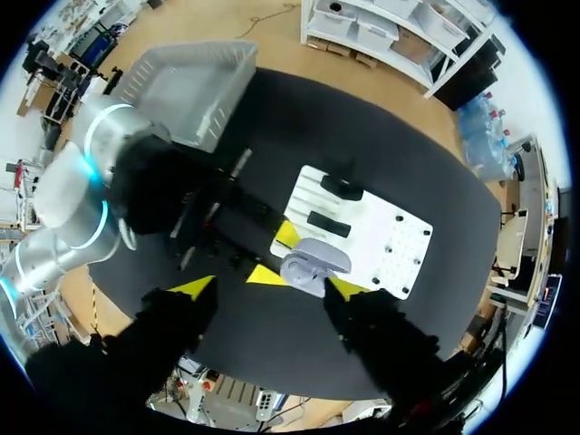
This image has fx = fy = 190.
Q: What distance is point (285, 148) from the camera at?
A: Approximately 324 mm
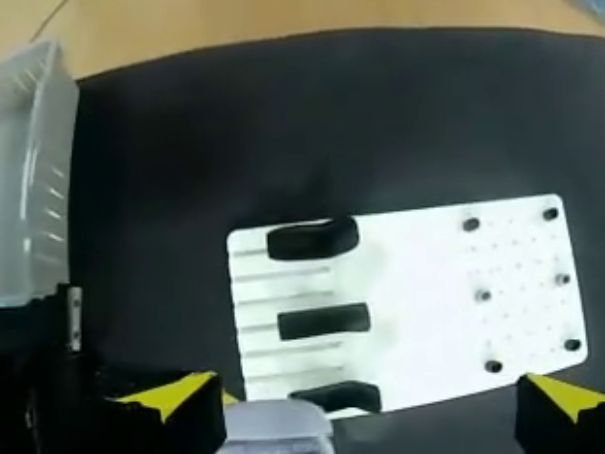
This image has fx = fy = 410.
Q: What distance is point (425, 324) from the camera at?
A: Approximately 306 mm
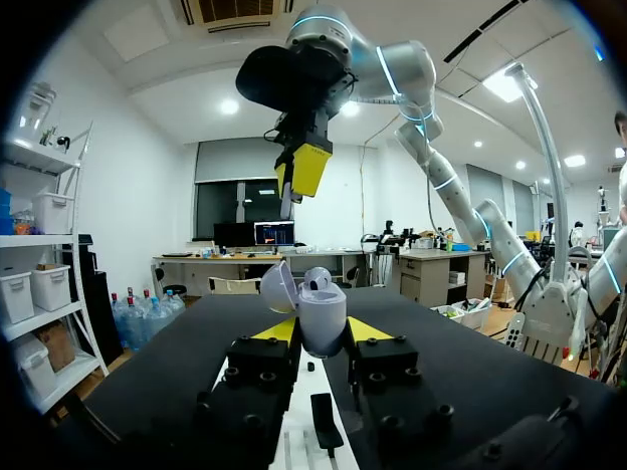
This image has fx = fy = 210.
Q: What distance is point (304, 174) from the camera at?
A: Approximately 160 mm
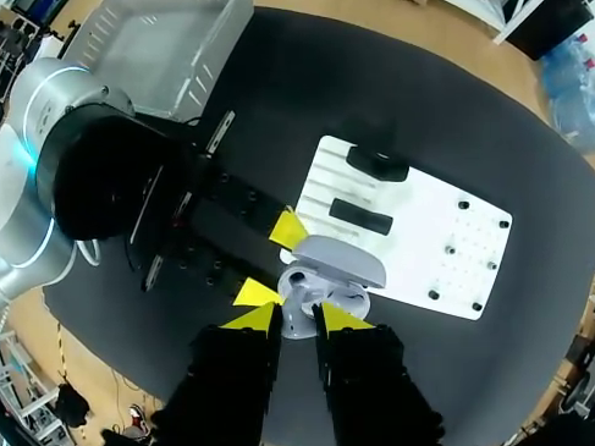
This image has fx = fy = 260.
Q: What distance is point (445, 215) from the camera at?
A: Approximately 285 mm
